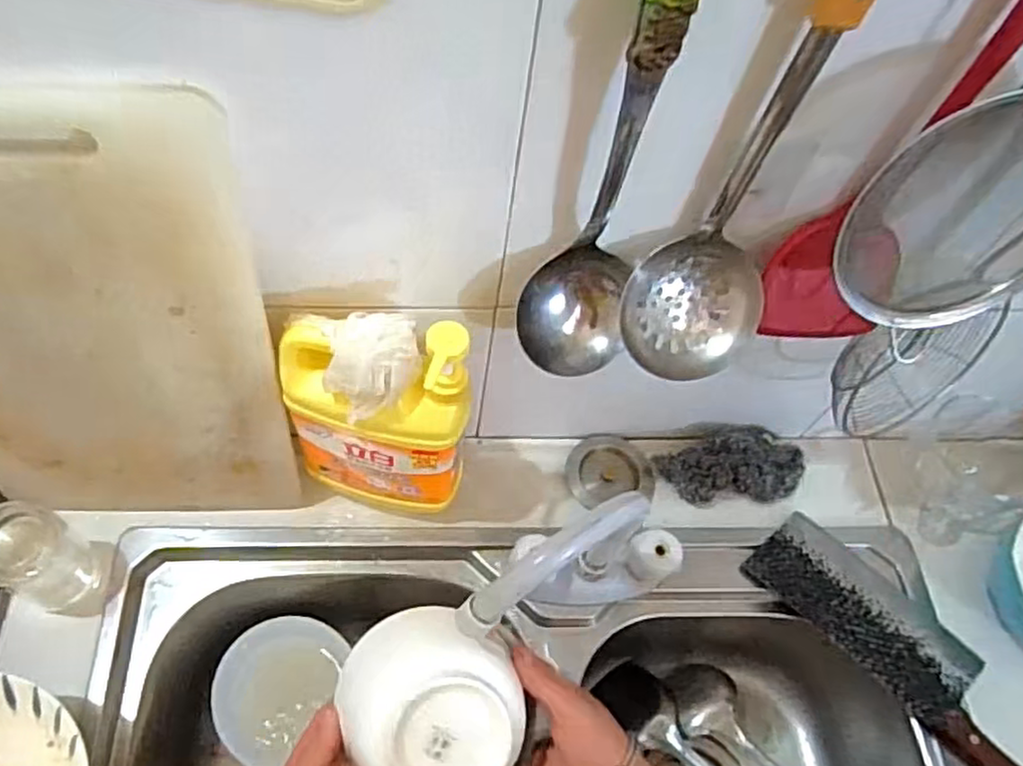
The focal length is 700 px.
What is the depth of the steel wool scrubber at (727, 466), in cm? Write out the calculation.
Opposite edges: (652, 469), (805, 463)
True span ≈ 14.9 cm
Span in pixels = √((805 - 652)² + (469 - 463)²) = 153 px
Distance from the camera = focal length × true span / span in pixels = 700 × 14.9 / 153 = 68.2 cm
